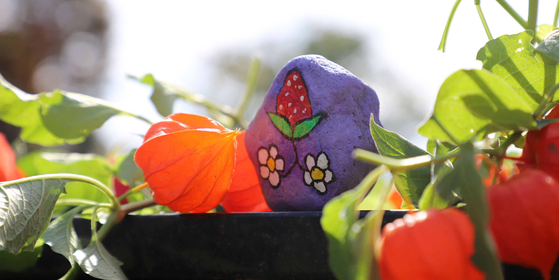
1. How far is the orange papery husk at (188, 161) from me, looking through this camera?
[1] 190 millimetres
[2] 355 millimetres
[1]
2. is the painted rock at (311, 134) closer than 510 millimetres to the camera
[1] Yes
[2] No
[1]
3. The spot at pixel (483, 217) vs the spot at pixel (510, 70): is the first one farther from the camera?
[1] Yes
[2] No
[2]
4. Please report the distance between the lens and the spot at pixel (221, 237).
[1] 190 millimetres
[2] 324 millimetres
[1]
